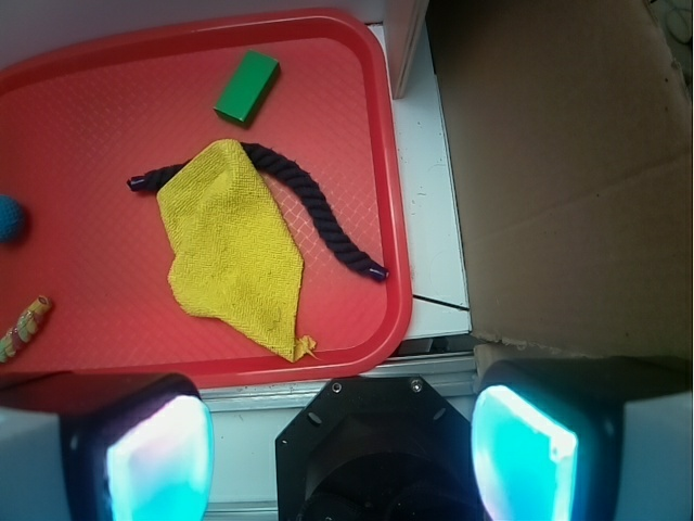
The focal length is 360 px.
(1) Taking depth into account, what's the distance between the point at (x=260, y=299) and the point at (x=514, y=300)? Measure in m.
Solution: Somewhere around 0.183 meters.
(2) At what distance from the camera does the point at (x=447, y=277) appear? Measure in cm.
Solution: Its depth is about 30.3 centimeters.
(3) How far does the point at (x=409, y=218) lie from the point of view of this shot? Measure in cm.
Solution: It's 30.7 centimeters away.
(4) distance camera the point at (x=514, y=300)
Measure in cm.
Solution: I'd estimate 21.8 centimeters.
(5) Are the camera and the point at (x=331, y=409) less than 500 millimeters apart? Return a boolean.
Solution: True
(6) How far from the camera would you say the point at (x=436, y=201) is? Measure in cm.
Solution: Approximately 30.8 centimeters.
